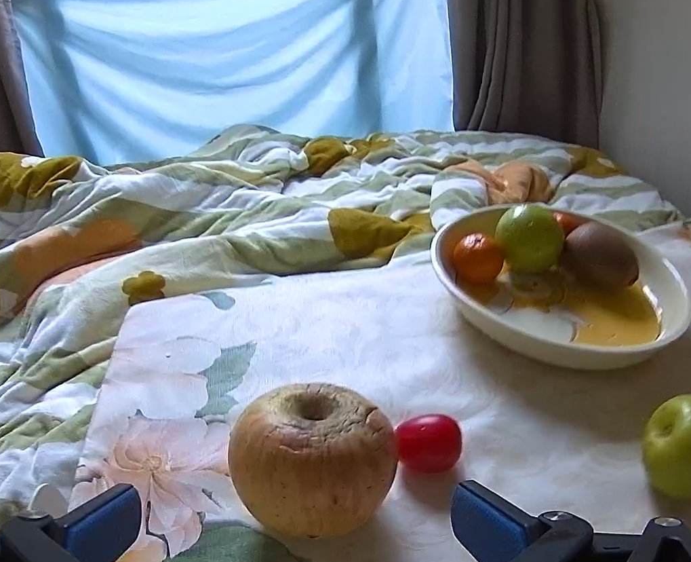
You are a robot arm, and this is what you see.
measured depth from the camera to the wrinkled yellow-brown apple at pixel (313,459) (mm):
175
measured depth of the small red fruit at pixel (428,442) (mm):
223
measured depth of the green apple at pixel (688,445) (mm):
187
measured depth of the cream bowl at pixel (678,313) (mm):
293
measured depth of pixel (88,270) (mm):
715
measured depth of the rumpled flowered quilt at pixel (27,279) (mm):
735
